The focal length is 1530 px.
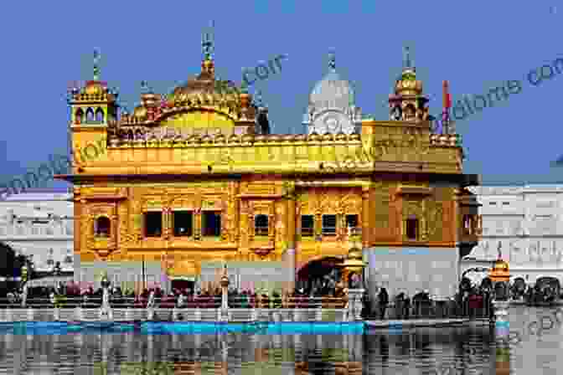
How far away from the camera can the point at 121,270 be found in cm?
4678

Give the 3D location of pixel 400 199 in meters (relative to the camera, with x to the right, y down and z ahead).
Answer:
(3.50, 0.36, 45.06)

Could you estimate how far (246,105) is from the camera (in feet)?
155

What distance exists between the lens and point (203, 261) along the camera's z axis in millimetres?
46219

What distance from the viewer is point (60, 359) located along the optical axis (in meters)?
31.0

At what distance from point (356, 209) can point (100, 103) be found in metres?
8.87

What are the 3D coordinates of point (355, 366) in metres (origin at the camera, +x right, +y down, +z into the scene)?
(1.41, 3.40, 29.03)

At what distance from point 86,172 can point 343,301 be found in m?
10.4

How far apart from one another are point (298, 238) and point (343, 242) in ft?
4.65

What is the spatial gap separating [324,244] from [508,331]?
646 cm

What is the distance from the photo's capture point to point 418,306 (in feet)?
139

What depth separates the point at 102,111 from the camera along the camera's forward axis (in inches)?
1871

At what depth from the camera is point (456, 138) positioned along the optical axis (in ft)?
154

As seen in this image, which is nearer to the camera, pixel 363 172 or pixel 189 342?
pixel 189 342

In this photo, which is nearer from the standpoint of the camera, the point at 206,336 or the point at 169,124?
the point at 206,336

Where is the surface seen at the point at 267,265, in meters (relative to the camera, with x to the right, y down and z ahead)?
(-0.41, 2.34, 45.59)

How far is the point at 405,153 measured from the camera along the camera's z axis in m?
45.2

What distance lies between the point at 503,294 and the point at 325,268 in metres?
7.78

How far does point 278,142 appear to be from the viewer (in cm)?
4572

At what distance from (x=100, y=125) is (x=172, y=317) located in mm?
8425
